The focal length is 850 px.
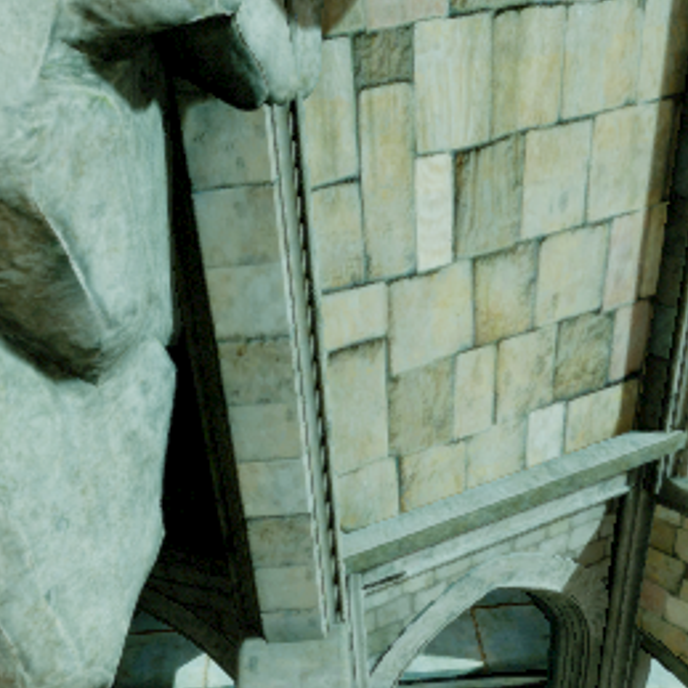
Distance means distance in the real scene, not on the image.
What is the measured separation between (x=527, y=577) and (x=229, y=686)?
802 centimetres

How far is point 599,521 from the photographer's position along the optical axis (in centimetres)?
832

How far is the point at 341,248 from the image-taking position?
19.0 feet

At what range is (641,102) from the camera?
6.42 meters

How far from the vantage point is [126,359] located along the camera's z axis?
4.71m

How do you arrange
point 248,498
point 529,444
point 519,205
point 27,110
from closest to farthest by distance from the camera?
point 27,110, point 248,498, point 519,205, point 529,444

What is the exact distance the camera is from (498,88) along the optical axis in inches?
230

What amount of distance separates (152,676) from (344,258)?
11304 mm

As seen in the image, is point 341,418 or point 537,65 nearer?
point 537,65

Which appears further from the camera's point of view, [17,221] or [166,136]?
[166,136]

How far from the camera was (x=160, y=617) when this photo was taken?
8.00 m

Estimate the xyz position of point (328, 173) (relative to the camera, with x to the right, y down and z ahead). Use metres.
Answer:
(-0.12, -1.07, 5.53)

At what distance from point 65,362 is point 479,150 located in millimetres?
3235

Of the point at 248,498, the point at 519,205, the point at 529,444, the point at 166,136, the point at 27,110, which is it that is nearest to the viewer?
the point at 27,110

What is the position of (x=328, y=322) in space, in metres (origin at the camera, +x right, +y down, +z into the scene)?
(-0.13, -0.13, 6.00)

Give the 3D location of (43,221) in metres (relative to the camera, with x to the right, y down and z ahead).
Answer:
(-1.26, -0.50, 3.52)

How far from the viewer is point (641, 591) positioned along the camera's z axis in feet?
29.1

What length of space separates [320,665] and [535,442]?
2.68 metres

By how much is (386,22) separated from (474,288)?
2.04 metres

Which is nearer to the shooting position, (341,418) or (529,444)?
(341,418)

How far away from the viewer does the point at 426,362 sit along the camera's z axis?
655cm

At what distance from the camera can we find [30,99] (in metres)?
3.31

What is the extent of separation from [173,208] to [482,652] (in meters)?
11.9
